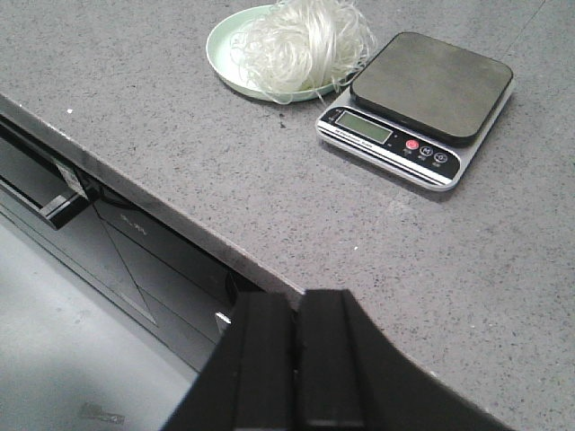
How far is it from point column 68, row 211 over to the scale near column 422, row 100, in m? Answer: 0.550 metres
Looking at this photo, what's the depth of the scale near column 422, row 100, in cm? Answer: 44.4 centimetres
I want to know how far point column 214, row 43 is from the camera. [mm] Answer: 536 millimetres
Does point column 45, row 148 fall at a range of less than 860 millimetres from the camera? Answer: yes
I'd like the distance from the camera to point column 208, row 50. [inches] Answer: 20.5 inches
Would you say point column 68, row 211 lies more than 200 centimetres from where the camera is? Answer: no
